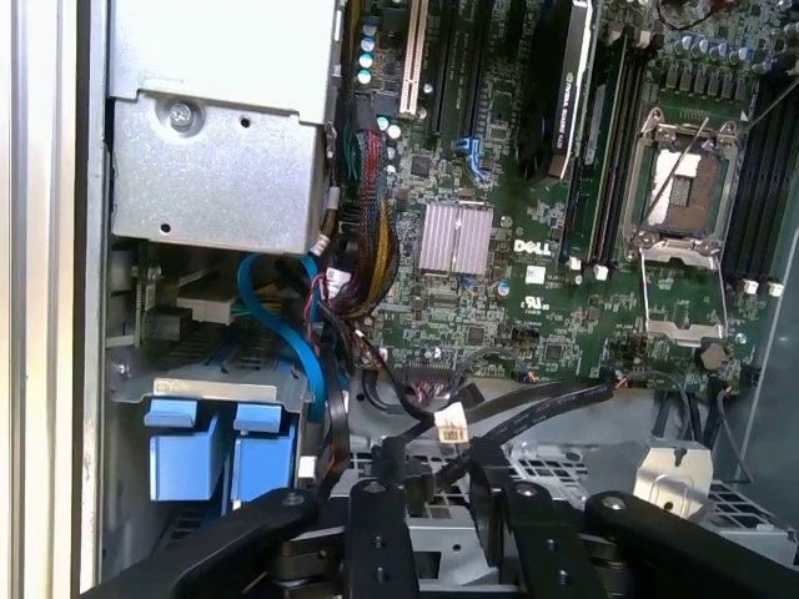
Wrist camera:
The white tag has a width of 13 mm.
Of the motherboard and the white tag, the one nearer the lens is the white tag.
